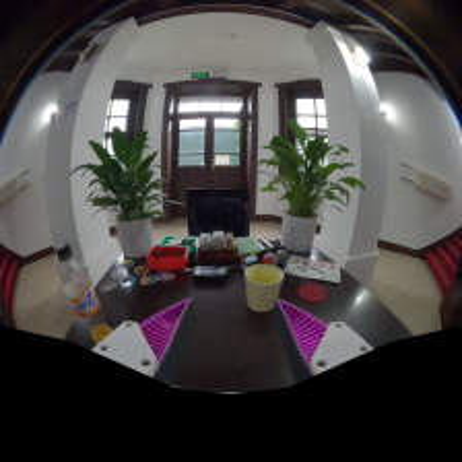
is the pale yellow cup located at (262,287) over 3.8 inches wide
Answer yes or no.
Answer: no
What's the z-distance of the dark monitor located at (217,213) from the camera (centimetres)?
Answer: Estimated at 115 centimetres.
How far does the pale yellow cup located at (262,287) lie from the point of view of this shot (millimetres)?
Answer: The pale yellow cup located at (262,287) sits about 380 millimetres away.
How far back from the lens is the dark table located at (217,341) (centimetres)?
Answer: Roughly 33 centimetres.
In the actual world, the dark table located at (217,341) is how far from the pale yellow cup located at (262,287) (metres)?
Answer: Straight line: 0.16 metres.
